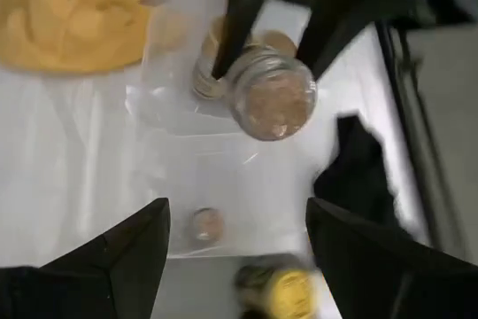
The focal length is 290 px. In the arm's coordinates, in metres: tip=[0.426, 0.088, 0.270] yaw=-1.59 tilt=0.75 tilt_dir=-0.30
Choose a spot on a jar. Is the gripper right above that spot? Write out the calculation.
Jar: pixel (271, 97)
Spot straight below the gripper: (167, 249)
Offset right in the image ≈ 0.011 m
Offset up in the image ≈ 0.046 m
Image right, in the arm's axes = (cos(yaw), sin(yaw)) = (cos(-1.59), sin(-1.59)) = (-0.019, -1.000)
Image up, in the arm's axes = (-sin(yaw), cos(yaw)) = (1.000, -0.019)
Move = offset right · image right + offset up · image up = 0.011 · (-0.019, -1.000) + 0.046 · (1.000, -0.019) = (0.046, -0.012) m
Goal = tip + move = (0.426, 0.088) + (0.046, -0.012) = (0.472, 0.076) m
Length of the move = √(0.046² + (-0.012)²) = 0.048 m
Lined up (within 0.02 m)? 0.048 ≥ 0.02, so no
